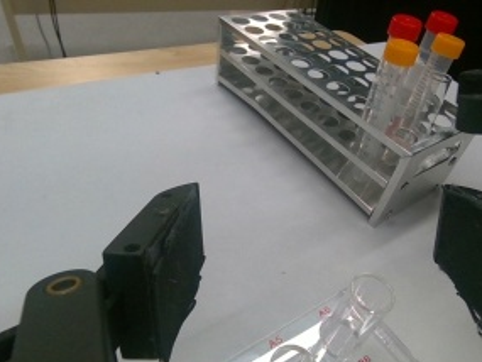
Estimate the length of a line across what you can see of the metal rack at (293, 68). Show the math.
Physical size ≈ 11.1 cm
Edge pixels: (292, 141), (371, 57)
Size in pixels = √((371 − 292)² + (141 − 57)²) = 115 px
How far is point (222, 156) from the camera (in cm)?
32.4
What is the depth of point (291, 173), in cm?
32.3
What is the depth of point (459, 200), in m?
0.094
